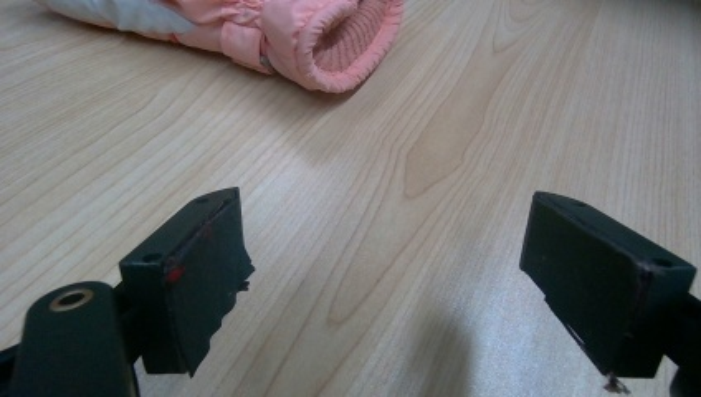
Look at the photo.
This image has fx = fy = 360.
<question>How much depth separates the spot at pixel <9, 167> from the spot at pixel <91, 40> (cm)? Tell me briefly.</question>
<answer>Roughly 5.5 cm farther from the camera.</answer>
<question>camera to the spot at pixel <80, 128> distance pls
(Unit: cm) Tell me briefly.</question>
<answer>Somewhere near 15.6 cm.</answer>
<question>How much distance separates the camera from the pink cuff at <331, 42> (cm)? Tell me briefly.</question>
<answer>About 16.4 cm.</answer>
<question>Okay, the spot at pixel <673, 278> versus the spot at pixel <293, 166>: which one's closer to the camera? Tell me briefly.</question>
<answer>That would be the spot at pixel <673, 278>.</answer>
